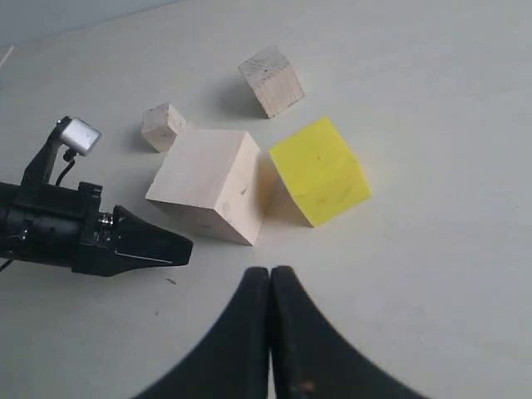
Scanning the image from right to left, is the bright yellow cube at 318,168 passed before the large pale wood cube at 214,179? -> yes
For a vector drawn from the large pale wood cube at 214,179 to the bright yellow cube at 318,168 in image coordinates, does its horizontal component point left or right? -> right
